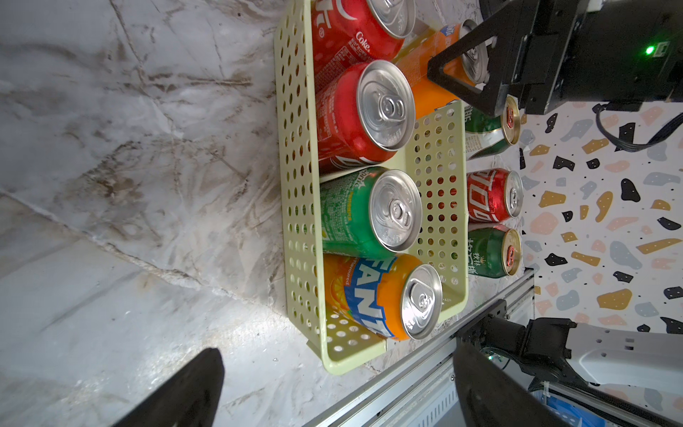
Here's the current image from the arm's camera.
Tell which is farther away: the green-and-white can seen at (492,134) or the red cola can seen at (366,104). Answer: green-and-white can
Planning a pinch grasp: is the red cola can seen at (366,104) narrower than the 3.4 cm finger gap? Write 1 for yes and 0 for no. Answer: 0
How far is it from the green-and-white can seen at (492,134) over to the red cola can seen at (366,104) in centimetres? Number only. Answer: 20.7
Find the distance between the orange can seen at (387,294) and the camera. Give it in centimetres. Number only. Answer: 17.3
